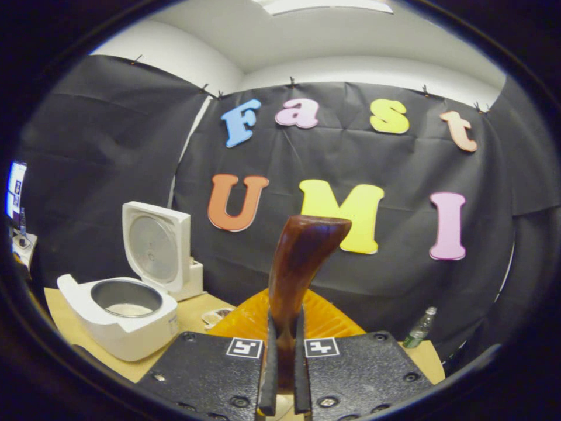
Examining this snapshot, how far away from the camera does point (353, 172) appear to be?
754 mm

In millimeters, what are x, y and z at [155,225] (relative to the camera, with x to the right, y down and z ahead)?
(-296, 38, 370)

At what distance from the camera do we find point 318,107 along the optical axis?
0.882 m

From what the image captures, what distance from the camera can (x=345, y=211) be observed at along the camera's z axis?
0.728 m

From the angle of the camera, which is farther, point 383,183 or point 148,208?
point 383,183

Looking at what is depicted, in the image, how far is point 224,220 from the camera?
887mm

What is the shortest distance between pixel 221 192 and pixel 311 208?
47.7 centimetres

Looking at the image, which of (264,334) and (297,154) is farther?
(297,154)

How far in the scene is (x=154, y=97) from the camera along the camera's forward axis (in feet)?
2.494

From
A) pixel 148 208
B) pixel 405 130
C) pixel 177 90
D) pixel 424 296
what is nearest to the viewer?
pixel 148 208

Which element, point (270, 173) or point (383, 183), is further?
point (270, 173)

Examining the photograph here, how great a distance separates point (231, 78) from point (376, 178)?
169.5 centimetres

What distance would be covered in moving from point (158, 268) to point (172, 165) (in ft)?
2.928

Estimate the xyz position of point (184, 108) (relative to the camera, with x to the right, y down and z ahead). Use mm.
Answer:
(-668, -809, 997)

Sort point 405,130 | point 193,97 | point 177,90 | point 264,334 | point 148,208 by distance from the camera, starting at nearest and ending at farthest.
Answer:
point 264,334 < point 148,208 < point 405,130 < point 177,90 < point 193,97

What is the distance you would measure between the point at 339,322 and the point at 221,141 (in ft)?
3.860

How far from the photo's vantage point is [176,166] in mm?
1052

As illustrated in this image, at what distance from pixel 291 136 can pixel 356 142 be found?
334 mm

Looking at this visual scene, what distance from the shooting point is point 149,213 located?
369 millimetres

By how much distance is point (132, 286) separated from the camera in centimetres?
35.5

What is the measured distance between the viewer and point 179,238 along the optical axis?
1.242 ft

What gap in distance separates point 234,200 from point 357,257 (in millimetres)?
634

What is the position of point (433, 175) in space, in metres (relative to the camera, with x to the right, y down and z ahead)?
(0.677, -0.184, 0.610)
